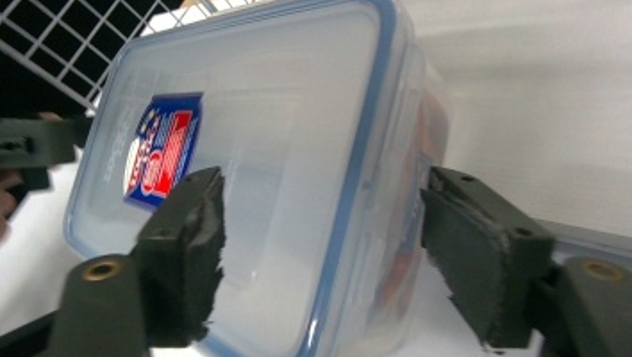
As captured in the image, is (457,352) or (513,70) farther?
(513,70)

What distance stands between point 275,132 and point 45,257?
12.57 inches

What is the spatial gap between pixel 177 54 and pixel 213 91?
0.04 m

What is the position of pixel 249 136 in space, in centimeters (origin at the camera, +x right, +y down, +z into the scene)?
(-2.2, -1.4, 12.7)

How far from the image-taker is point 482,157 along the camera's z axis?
17.1 cm

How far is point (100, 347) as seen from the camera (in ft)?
0.15

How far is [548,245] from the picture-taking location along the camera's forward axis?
6.8cm

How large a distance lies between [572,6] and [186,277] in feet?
0.70

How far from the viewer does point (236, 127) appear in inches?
5.35

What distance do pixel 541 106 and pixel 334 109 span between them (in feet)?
0.38

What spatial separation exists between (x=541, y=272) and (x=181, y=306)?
0.06m

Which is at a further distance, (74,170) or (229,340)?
(74,170)

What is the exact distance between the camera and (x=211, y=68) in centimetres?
16.3

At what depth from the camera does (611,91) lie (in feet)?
0.52

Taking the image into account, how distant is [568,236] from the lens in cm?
14.3

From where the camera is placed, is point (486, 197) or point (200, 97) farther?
point (200, 97)

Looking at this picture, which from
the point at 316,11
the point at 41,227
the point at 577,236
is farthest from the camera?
the point at 41,227

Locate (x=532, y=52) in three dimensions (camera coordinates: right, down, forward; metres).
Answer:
(0.101, -0.059, 0.185)

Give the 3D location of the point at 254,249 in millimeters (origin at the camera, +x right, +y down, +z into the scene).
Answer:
(-17, 19, 103)

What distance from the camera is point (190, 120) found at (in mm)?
166

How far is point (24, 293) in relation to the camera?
0.31 meters

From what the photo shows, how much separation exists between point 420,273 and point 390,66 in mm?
105

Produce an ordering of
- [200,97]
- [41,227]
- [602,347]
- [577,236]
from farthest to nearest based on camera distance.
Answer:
[41,227] → [200,97] → [577,236] → [602,347]
